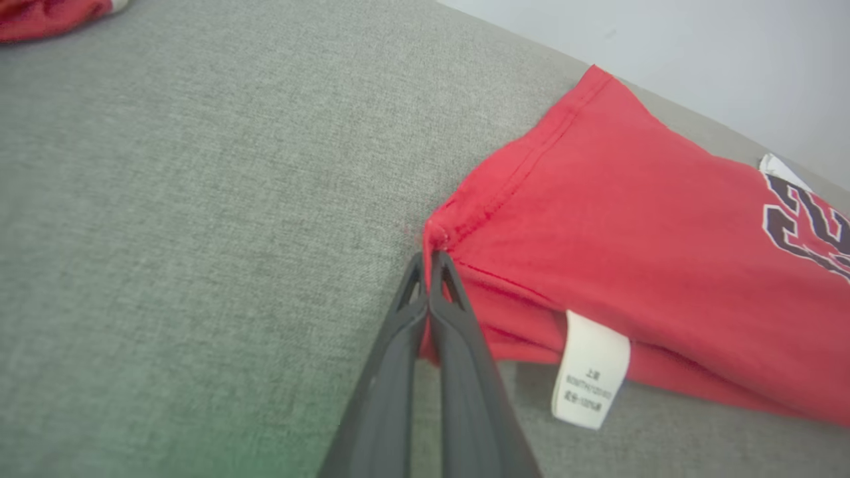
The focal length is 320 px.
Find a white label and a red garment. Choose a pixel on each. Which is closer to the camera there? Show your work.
White label: pixel (597, 350), depth ≈ 11.4 cm
Red garment: pixel (609, 224), depth ≈ 15.9 cm
Comparison: 11.4 < 15.9
Answer: white label
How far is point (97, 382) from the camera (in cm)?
8.1
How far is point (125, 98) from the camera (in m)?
0.120
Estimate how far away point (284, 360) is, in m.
0.096
